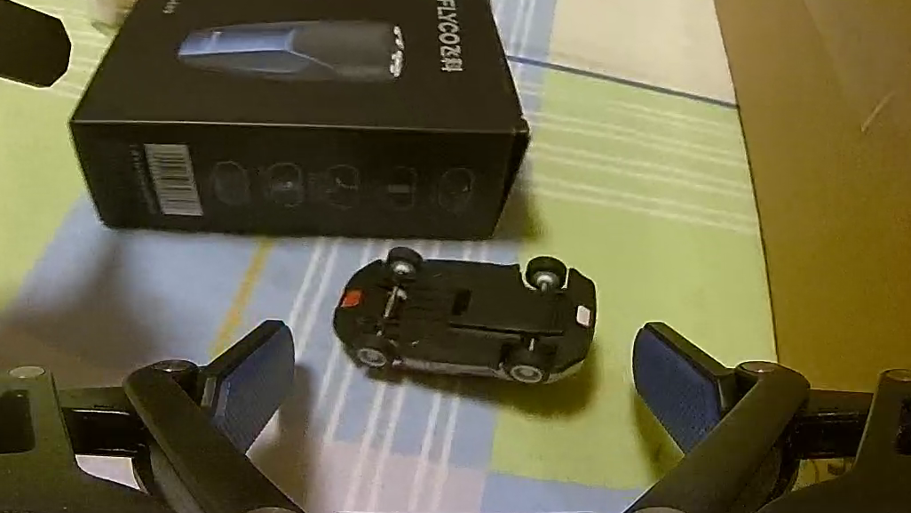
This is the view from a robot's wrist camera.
Operator: Photographed from the same distance, which would take up fewer pixels in the image, the black box at pixel (285, 109) or the toy car at pixel (472, 318)?
Robot: The toy car
Operator: Which image direction, left or right, takes a centred tool toward the black box at pixel (285, 109)?
Robot: Left
